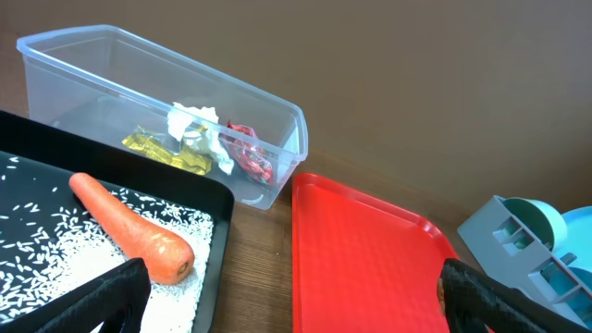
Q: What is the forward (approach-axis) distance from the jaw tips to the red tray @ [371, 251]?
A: 10.2 inches.
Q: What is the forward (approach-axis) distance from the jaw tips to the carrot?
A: 4.7 inches.
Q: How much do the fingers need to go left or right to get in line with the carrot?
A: 4.7 inches to the left.
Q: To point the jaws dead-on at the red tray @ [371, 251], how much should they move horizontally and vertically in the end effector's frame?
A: 4.2 inches to the right, then 8.7 inches down.
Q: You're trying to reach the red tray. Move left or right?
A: Right.
